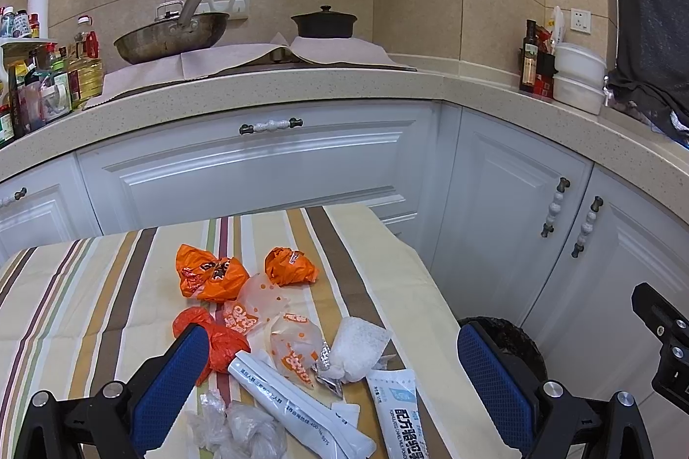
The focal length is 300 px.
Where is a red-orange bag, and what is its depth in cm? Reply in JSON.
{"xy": [288, 266], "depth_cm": 32.9}
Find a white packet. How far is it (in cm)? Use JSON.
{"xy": [307, 419], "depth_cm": 19.1}
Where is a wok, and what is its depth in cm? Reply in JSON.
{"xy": [174, 34], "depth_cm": 48.5}
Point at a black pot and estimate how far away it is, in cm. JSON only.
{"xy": [326, 23], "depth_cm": 66.5}
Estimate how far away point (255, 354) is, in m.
0.27
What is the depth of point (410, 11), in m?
0.77
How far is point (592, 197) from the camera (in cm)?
37.0
